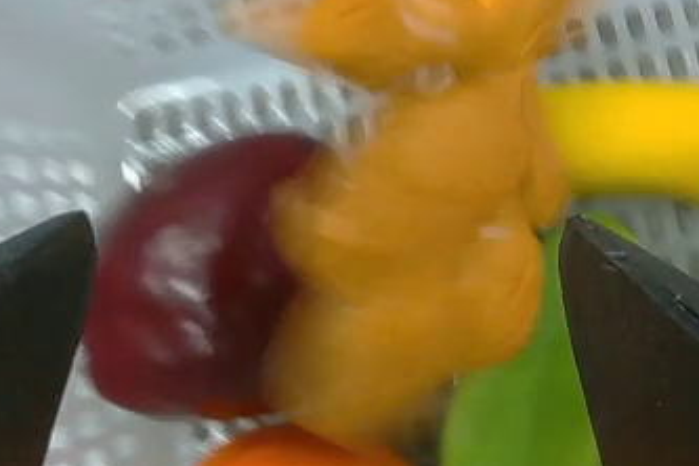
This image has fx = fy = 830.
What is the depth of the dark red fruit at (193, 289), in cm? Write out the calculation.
True size ≈ 7.1 cm
Edge pixels: (167, 416), (224, 141)
Apparent size = √((224 - 167)² + (416 - 141)²) = 281 px
Depth = focal length × true size / apparent size = 830 × 7.1 / 281 = 21.0 cm
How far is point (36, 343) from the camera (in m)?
0.126
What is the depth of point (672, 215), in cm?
25.8
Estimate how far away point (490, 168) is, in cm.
15.6
